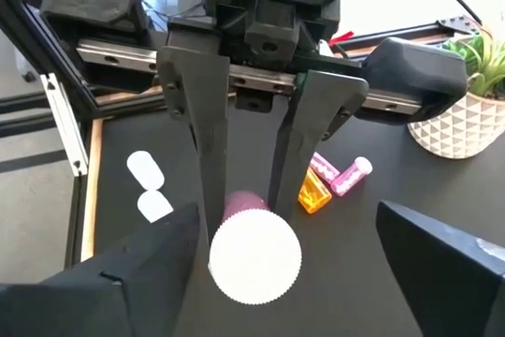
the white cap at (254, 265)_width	2.9 centimeters
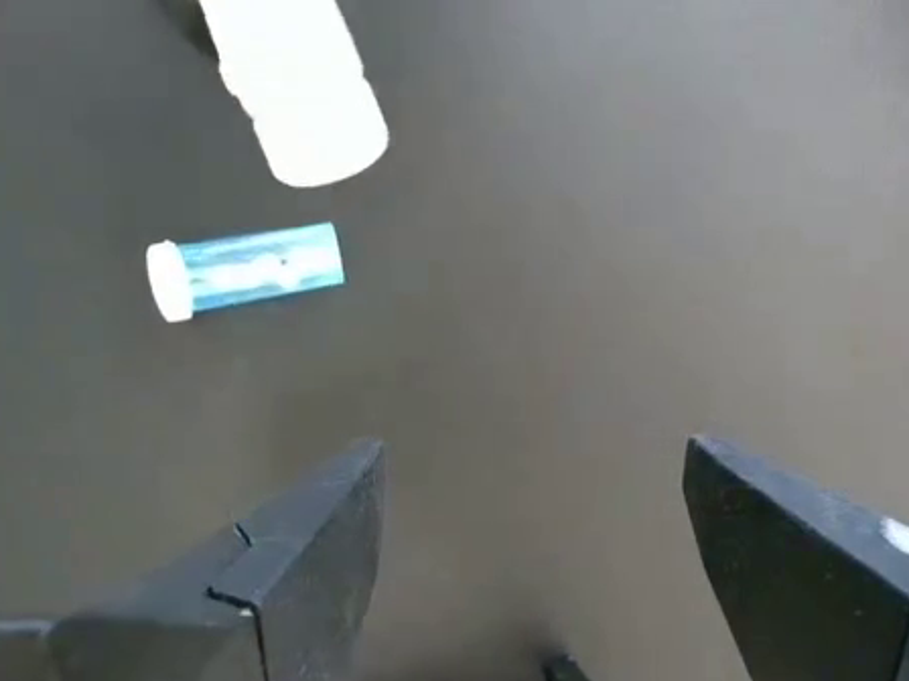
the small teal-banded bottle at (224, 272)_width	2.3 centimeters
